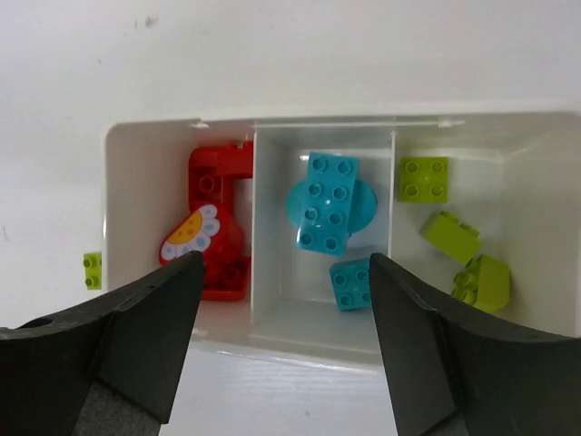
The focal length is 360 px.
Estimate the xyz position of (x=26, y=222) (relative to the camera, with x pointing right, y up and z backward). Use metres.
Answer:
(-0.279, -0.008, -0.362)

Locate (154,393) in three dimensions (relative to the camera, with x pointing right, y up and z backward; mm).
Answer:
(-41, -51, -101)

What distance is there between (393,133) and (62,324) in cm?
18.4

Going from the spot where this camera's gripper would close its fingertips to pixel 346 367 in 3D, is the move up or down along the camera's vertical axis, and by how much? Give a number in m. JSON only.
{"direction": "down", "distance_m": 0.063}

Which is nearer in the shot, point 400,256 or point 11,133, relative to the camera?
point 400,256

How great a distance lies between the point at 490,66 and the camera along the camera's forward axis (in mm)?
251

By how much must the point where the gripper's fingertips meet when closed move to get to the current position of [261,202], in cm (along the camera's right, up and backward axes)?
(-1.9, 2.8, -9.0)

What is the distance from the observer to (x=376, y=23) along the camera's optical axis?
0.268 meters

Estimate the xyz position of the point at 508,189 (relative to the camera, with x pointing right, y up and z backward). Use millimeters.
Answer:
(143, 18, -241)

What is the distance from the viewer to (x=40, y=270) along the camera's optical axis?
0.360 metres

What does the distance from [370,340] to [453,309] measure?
144mm

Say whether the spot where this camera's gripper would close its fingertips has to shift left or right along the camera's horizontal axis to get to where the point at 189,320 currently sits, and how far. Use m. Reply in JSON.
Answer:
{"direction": "left", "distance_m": 0.035}

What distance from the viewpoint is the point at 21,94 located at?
35.5 centimetres

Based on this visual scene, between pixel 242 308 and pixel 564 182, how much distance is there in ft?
0.707

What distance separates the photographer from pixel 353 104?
275mm

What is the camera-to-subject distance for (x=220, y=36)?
11.80 inches

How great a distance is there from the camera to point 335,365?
0.194 m

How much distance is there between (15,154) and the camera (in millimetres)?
361

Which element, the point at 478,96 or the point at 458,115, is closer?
the point at 458,115

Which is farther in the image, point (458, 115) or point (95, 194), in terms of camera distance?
point (95, 194)

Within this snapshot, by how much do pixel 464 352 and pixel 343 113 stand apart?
0.147m

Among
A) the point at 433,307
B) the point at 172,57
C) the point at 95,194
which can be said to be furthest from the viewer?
the point at 95,194

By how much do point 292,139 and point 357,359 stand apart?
14.6 cm

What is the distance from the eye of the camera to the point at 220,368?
0.315 metres

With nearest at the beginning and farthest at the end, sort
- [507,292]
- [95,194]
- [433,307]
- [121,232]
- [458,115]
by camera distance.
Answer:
1. [433,307]
2. [458,115]
3. [507,292]
4. [121,232]
5. [95,194]

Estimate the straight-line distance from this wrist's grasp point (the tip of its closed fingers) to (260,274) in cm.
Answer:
9.8

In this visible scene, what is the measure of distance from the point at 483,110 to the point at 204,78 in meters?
0.227
